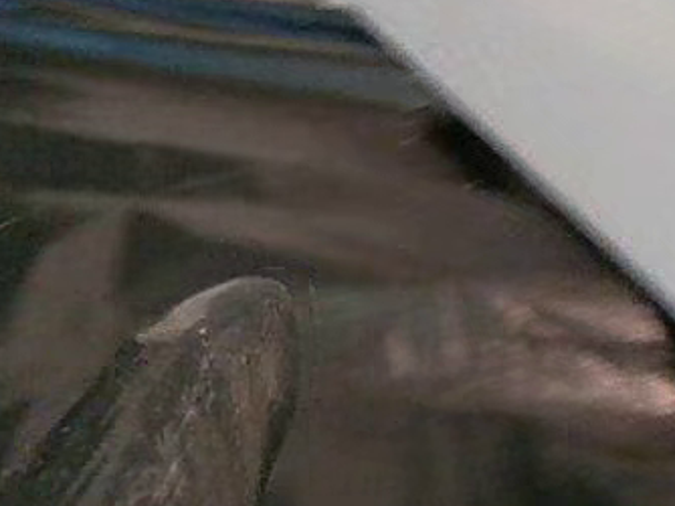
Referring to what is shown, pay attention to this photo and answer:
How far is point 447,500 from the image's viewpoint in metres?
0.18

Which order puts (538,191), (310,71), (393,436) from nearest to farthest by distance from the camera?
1. (393,436)
2. (538,191)
3. (310,71)

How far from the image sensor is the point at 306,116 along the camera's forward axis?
1.221 ft

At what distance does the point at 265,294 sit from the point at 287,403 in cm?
1.4

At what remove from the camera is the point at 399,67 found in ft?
1.37

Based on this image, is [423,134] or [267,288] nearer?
[267,288]

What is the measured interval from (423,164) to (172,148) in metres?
0.10

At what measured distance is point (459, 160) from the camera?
0.32 meters

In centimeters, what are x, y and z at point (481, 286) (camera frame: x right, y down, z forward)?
(4.4, 1.0, 24.8)

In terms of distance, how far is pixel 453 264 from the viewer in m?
0.26

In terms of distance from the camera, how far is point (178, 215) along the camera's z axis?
11.65 inches

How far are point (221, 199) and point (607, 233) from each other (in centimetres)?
13.8

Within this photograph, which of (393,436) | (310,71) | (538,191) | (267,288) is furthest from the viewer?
(310,71)

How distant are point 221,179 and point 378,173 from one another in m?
0.06

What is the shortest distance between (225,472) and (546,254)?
19.9 centimetres

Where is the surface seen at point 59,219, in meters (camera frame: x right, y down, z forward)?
(-0.094, -0.012, 0.296)

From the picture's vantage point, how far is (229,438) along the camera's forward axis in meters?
0.08

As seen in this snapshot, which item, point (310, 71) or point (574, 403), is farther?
point (310, 71)

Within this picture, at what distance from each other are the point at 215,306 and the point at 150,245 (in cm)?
19.3

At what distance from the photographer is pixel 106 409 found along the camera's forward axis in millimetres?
73

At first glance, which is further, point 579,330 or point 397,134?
point 397,134

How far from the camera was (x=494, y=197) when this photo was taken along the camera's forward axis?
29.7cm

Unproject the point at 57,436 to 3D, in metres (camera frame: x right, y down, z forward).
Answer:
(-0.023, 0.015, 0.073)
